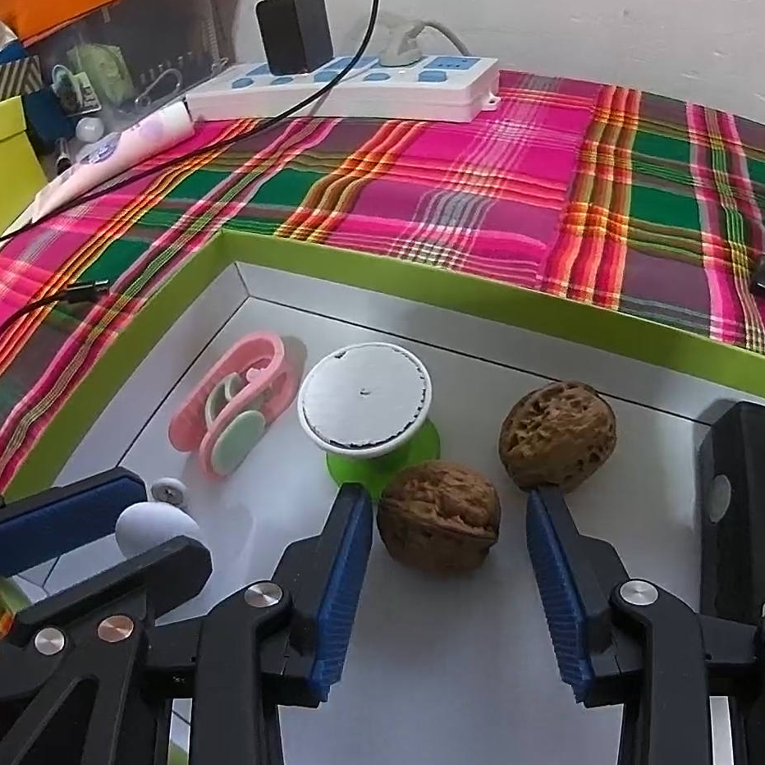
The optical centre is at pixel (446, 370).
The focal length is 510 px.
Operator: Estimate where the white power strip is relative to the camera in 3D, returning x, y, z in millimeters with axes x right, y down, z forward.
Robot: -5, -176, 282
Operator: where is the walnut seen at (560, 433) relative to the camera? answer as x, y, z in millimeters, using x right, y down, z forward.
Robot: 28, 15, 119
